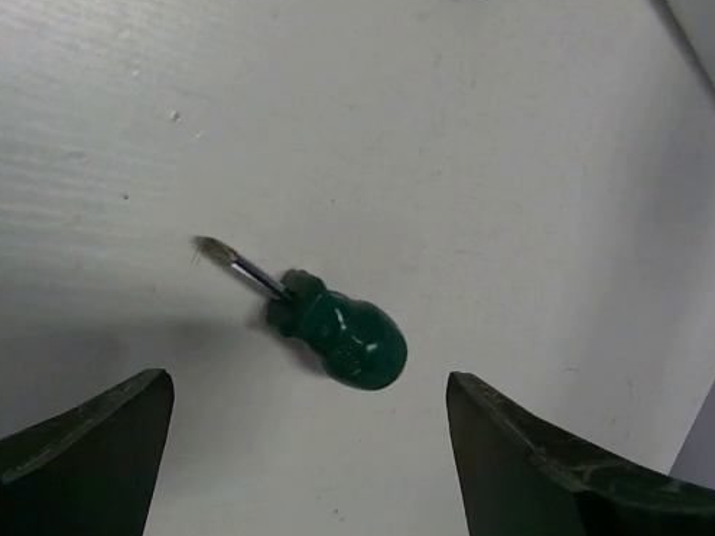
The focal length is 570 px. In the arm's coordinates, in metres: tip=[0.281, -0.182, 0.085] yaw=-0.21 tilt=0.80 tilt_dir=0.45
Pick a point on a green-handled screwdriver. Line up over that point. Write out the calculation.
Green-handled screwdriver: pixel (358, 344)
Spot straight below the gripper: (189, 305)
Gap right in the image: about 0.053 m
Gap up in the image: about -0.020 m
Image right, in the arm's axes = (cos(yaw), sin(yaw)) = (cos(-0.21), sin(-0.21)) = (0.978, -0.208)
Image up, in the arm's axes = (-sin(yaw), cos(yaw)) = (0.208, 0.978)
Move = gap right * image right + gap up * image up = 0.053 * (0.978, -0.208) + (-0.020) * (0.208, 0.978) = (0.048, -0.031) m
Goal = tip + move = (0.281, -0.182) + (0.048, -0.031) = (0.329, -0.213) m
Distance to move = sqrt(0.048^2 + (-0.031)^2) = 0.057 m
Already lined up (within 0.02 m)? 0.057 >= 0.02, so no
